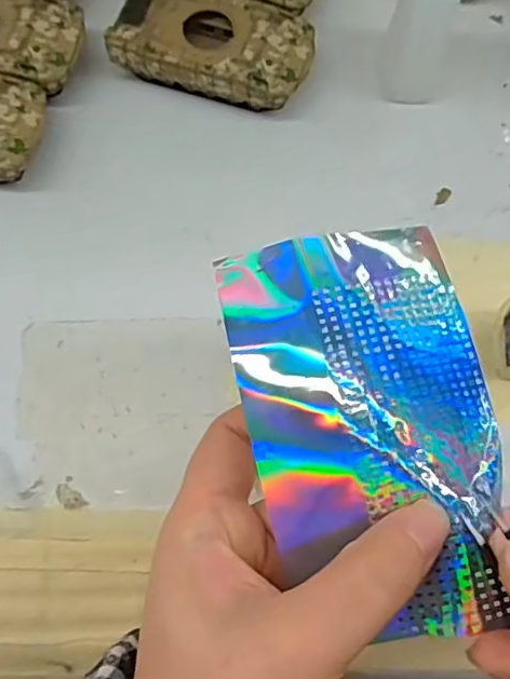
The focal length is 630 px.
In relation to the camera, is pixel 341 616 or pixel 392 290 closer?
pixel 341 616

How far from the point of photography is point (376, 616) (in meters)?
0.148

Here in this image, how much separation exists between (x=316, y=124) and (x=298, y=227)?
58mm

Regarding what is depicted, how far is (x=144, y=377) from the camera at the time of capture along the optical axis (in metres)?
0.285

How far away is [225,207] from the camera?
1.048 feet

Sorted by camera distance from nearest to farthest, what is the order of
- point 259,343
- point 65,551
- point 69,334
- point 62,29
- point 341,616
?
point 341,616 < point 259,343 < point 65,551 < point 69,334 < point 62,29

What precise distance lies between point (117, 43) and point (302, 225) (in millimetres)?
125

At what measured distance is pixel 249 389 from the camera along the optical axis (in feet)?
0.606

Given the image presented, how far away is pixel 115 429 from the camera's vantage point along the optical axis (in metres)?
0.278

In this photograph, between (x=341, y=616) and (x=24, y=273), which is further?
(x=24, y=273)

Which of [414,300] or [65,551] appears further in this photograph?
[65,551]

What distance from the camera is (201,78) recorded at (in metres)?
0.320

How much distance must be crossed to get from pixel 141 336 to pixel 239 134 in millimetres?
119

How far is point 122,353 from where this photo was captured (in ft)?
0.949

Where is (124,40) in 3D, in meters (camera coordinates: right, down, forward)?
(-0.063, -0.144, 0.321)

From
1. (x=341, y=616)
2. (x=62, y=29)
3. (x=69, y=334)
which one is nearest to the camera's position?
(x=341, y=616)

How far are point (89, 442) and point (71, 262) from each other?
8.8 centimetres

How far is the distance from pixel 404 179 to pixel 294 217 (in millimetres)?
59

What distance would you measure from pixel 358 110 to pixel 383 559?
0.250 m

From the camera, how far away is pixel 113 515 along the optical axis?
26.4cm

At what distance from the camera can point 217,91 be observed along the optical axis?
1.060 feet

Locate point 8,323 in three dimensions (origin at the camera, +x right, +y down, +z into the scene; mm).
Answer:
(-113, -7, 296)

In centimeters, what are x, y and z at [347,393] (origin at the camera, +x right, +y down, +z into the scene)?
(2.7, 1.6, 18.2)
